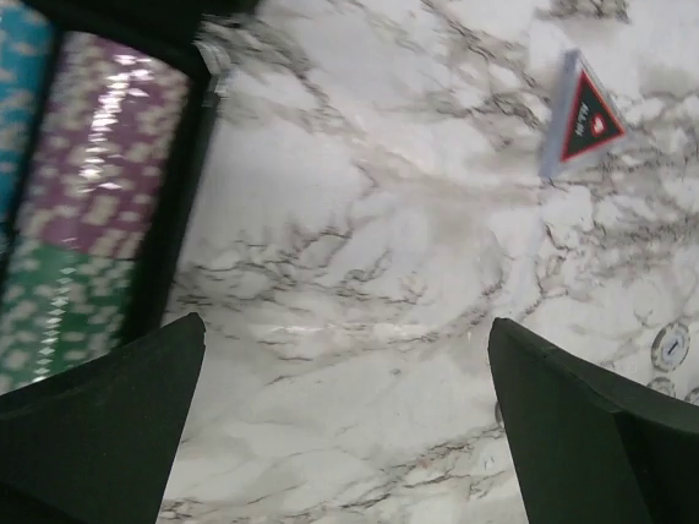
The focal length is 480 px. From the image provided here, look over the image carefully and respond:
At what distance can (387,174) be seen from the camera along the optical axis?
0.804 feet

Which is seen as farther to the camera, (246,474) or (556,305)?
(556,305)

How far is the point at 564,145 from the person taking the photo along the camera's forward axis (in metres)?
0.276

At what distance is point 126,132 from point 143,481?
10.6 cm

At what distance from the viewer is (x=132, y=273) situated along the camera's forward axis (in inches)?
6.85

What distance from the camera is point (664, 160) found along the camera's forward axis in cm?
31.7

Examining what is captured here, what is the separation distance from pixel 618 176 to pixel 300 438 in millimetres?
255

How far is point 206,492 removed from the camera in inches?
9.50

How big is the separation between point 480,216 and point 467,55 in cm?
8.5

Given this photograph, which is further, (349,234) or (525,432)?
(349,234)

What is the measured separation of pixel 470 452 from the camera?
0.989 feet

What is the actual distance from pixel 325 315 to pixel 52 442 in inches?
6.73

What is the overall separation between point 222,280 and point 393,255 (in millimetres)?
89

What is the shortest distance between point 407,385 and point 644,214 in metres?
0.203

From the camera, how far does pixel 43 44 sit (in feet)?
0.498

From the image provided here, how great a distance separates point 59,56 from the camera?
0.156 m

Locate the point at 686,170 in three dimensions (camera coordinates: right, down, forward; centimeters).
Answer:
(23.7, -6.4, 32.7)

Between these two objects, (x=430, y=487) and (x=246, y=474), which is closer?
(x=246, y=474)

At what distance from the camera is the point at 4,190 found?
0.156 meters

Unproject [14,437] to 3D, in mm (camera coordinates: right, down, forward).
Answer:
(-50, 26, 71)

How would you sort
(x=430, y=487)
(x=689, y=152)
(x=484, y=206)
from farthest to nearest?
(x=689, y=152) > (x=430, y=487) > (x=484, y=206)

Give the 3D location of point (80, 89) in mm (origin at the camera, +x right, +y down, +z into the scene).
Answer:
(-84, -54, 152)

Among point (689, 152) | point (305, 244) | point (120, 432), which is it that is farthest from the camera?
point (689, 152)
